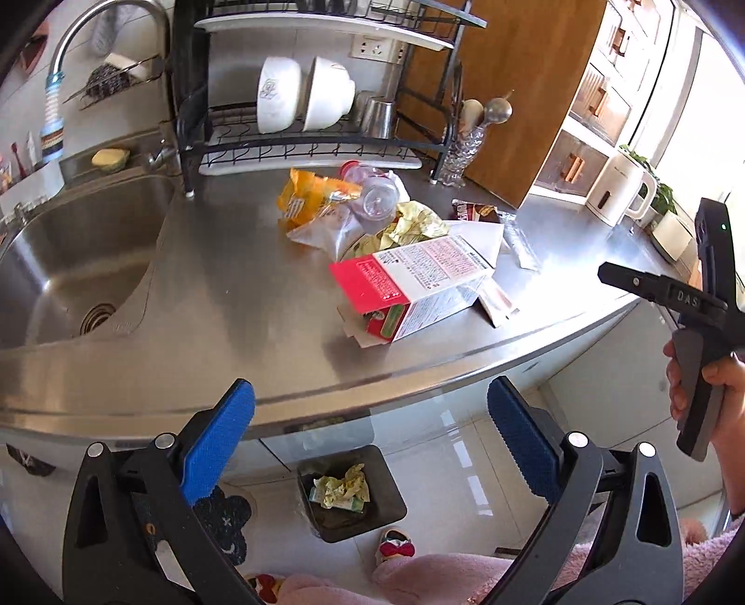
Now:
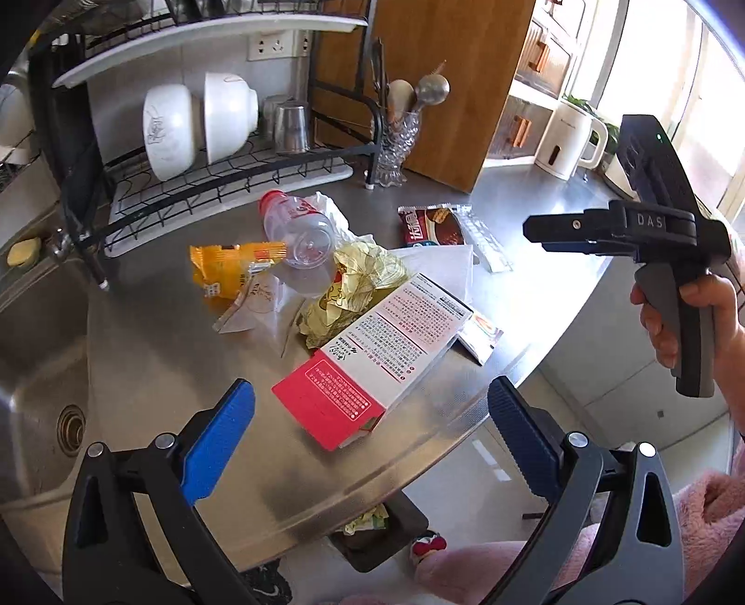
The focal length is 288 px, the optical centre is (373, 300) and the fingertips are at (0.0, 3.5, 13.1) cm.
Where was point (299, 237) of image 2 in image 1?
[371, 191]
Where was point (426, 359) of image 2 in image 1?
[449, 283]
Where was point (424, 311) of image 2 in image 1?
[456, 255]
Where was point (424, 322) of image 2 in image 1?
[454, 261]
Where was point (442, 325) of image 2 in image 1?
[467, 268]
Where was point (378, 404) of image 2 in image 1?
[405, 296]
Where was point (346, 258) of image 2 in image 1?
[404, 209]
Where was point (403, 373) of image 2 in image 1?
[430, 284]
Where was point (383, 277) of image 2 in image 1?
[430, 228]
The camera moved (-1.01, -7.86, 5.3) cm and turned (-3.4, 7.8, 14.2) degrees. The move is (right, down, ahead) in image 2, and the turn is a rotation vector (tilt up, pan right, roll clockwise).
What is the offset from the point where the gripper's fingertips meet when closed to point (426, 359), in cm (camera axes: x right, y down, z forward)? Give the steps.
Match in image 1: (449, 283)
Lens distortion: small
Without the rotation = (449, 283) rotated by (3.4, -7.8, -14.2) degrees = (401, 253)
Parallax in y = 253 - 359 = -106 px
Pixels from centre = 253 - 300 = -47 px
Depth = (focal length × move down - pixels from centre × move ahead) / parallax = (288 × (-7.86) - (-47) × 5.3) / (-106) = (-2263.68 - (-249.1)) / (-106) = -2014.58 / (-106) = 19.0 cm
Right of the camera = (x - centre x) × depth / focal length = (426 - 373) × 19.0 / 288 = 3.5 cm
Down from the camera = (y - centre y) × depth / focal length = (359 - 300) × 19.0 / 288 = 3.9 cm
Offset = (right, down, depth) - fingertips = (3.5, 3.9, 19.0) - (0.0, 3.5, 13.1) = (3.5, 0.4, 5.9) cm
Would closing now pinch that exact spot? no
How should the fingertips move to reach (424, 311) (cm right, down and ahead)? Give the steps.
Match in image 1: (456, 255)
Lens distortion: small
Without the rotation = (456, 255) rotated by (3.4, -7.8, -14.2) degrees = (401, 225)
Parallax in y = 225 - 311 = -86 px
Pixels from centre = 225 - 300 = -75 px
Depth = (focal length × move down - pixels from centre × move ahead) / parallax = (288 × (-7.86) - (-75) × 5.3) / (-86) = (-2263.68 - (-397.5)) / (-86) = -1866.18 / (-86) = 21.7 cm
Right of the camera = (x - centre x) × depth / focal length = (424 - 373) × 21.7 / 288 = 3.8 cm
Down from the camera = (y - centre y) × depth / focal length = (311 - 300) × 21.7 / 288 = 0.8 cm
Offset = (right, down, depth) - fingertips = (3.8, 0.8, 21.7) - (0.0, 3.5, 13.1) = (3.8, -2.7, 8.6) cm
Would closing now pinch that exact spot? no
